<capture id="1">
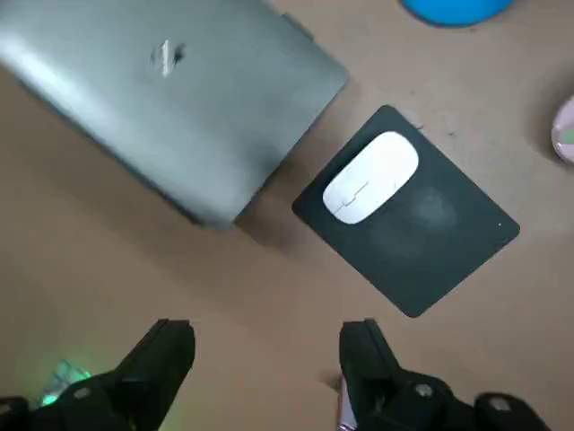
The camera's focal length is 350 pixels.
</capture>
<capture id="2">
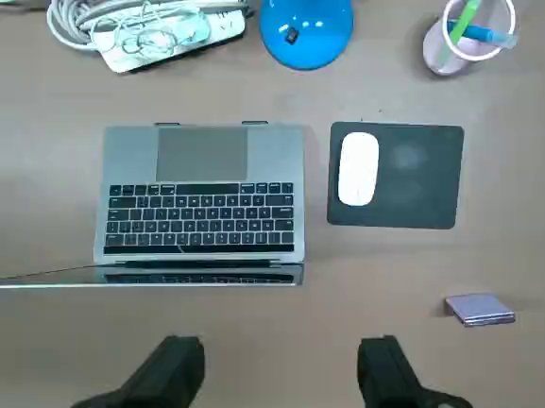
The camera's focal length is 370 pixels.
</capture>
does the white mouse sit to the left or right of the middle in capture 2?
Right.
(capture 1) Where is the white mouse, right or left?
Right.
